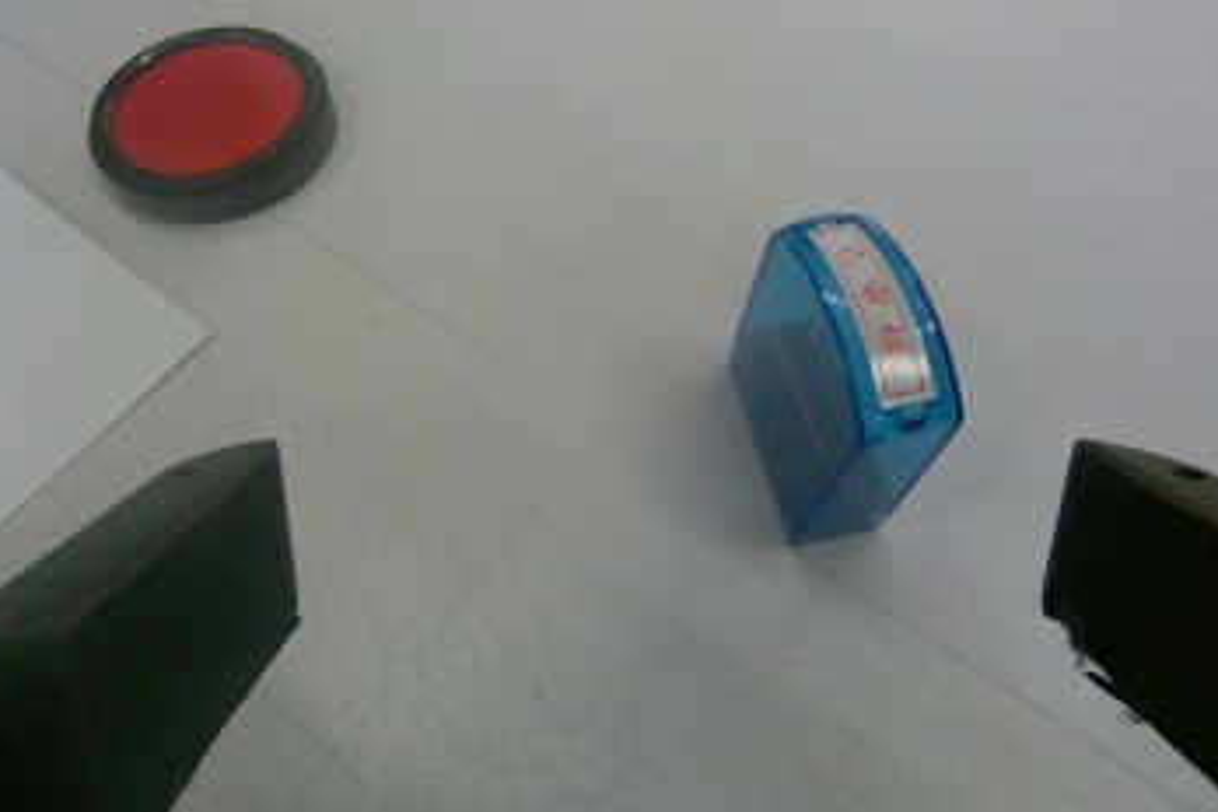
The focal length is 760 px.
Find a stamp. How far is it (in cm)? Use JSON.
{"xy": [848, 376], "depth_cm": 12.7}
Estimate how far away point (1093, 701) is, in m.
0.154
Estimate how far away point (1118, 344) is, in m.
0.193
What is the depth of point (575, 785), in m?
0.150
